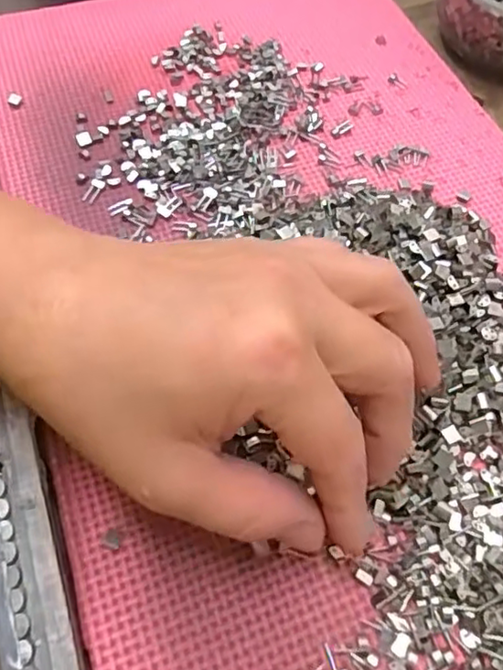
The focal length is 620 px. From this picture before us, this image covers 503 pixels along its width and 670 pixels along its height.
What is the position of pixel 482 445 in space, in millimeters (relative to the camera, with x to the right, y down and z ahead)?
(91, 42, 249)

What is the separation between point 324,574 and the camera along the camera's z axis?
0.23 metres

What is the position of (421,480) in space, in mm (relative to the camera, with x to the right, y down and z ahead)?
(63, 52, 238)

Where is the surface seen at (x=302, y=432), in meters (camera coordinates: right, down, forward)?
(0.014, 0.025, 0.168)

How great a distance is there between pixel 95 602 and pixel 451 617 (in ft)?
0.39

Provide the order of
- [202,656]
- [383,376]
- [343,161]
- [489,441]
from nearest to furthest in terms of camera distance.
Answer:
1. [383,376]
2. [202,656]
3. [489,441]
4. [343,161]

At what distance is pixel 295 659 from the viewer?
218mm

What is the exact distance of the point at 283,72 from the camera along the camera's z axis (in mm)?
344

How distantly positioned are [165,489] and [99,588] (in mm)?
72

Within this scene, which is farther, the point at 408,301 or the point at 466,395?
the point at 466,395

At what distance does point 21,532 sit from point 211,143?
0.20 m

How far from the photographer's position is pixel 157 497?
0.17 metres

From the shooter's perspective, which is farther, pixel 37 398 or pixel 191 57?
pixel 191 57

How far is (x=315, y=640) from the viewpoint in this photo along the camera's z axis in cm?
22.0

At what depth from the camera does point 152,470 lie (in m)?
0.17

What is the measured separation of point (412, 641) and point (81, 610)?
110 millimetres

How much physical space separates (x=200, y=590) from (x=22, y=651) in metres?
0.06

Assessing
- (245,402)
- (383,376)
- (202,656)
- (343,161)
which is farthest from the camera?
(343,161)

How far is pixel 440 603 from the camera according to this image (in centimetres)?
22.3

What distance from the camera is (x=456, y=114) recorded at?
13.36 inches

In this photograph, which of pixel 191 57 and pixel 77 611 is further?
pixel 191 57

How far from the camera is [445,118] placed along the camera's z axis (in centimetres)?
33.7
